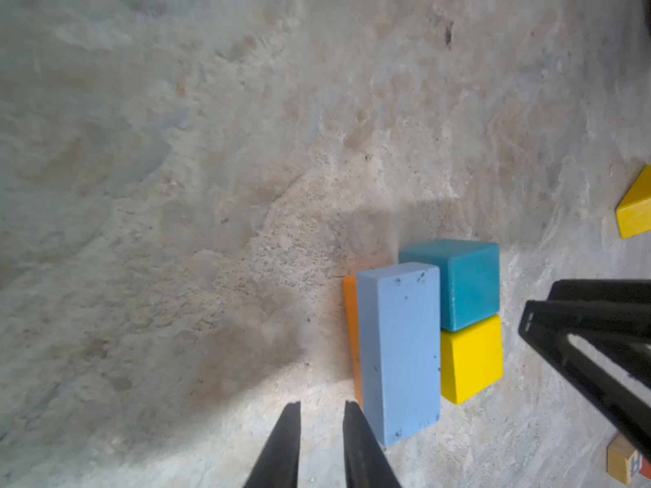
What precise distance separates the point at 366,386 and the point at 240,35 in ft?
0.416

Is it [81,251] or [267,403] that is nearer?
[81,251]

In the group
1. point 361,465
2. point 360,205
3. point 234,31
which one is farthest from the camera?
point 360,205

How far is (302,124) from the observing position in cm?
10.8

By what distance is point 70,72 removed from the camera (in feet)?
0.257

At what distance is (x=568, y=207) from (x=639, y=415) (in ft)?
0.484

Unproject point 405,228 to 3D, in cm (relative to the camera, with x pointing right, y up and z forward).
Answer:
(3.8, 0.6, 13.2)

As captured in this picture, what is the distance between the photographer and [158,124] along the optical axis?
88 mm

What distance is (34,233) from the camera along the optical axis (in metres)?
0.076

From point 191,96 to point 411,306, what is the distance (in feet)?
0.330

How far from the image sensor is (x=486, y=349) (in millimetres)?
118

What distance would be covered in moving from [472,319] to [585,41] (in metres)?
0.195

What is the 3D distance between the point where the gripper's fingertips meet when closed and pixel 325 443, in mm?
42

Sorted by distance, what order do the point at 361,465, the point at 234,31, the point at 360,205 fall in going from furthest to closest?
1. the point at 360,205
2. the point at 234,31
3. the point at 361,465

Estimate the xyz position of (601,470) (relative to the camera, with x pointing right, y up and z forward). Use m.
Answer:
(0.265, -0.202, 0.253)

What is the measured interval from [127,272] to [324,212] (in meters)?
0.071

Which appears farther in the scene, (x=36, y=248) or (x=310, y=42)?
(x=310, y=42)

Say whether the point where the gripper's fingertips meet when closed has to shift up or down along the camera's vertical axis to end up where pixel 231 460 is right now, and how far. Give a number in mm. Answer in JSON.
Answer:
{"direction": "down", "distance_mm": 24}

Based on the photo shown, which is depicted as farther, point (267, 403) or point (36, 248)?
point (267, 403)

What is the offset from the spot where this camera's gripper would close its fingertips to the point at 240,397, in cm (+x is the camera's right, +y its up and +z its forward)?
(-3.1, 0.0, 1.2)

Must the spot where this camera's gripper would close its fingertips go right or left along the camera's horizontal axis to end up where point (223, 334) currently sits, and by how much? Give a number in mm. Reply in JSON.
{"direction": "left", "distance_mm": 36}

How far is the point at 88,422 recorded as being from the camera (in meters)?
0.083

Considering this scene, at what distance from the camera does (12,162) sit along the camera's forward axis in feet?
0.242

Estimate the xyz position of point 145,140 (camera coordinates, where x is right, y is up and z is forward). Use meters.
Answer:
(-0.056, 0.030, 0.086)

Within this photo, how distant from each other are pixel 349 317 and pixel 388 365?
0.027 m

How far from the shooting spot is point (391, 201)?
0.419 feet

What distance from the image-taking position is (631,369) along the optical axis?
0.108 m
